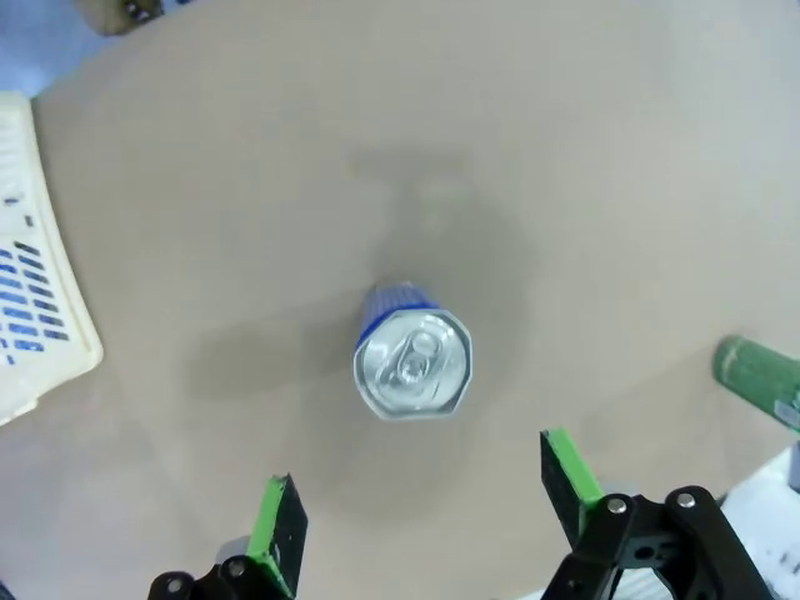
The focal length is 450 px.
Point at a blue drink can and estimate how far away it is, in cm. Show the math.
Position in the image: (413, 359)
Edge pixels: (355, 351), (471, 351)
Size in the image = 471 - 355 = 116 px
Actual size: about 4.8 cm
Depth = focal length * actual size / size in the image = 450 * 4.8 / 116 = 18.6 cm
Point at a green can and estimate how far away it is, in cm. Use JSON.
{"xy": [763, 375], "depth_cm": 29.3}
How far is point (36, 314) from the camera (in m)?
0.243
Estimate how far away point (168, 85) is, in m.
0.267
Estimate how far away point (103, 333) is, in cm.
29.0
